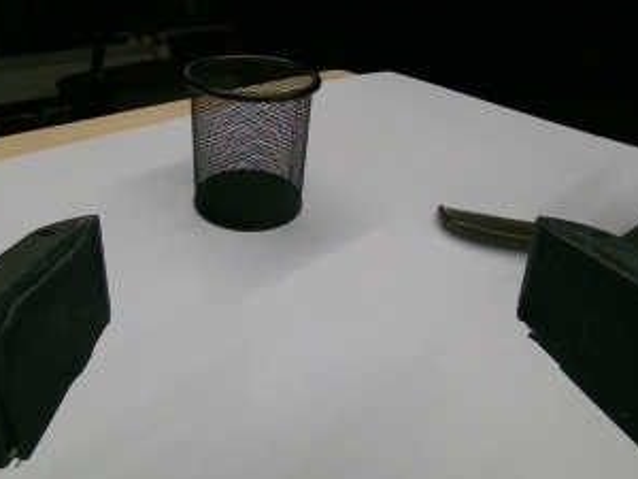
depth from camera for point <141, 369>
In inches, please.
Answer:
It's about 8.7 inches away.
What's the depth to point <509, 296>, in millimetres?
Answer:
Point <509, 296> sits about 299 millimetres away.
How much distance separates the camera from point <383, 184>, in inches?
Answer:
Close to 16.0 inches.
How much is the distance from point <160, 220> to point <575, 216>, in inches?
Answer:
roughly 13.1 inches
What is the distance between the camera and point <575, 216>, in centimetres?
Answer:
39.5 centimetres from the camera.
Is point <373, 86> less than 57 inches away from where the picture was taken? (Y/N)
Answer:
Y.
